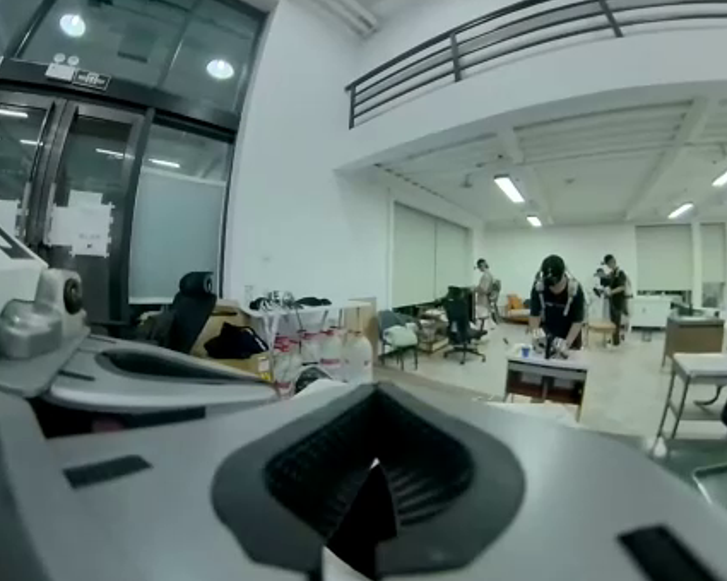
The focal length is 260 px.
In camera coordinates, point x=409, y=233 has a depth of 14.3 feet.
The range from the camera to point x=587, y=58 is 3.3 feet.
As for point x=394, y=233 and point x=233, y=318, the farther away is point x=394, y=233.
When point x=526, y=69 and point x=218, y=286 are compared by distance to the camera, the closer is point x=526, y=69.
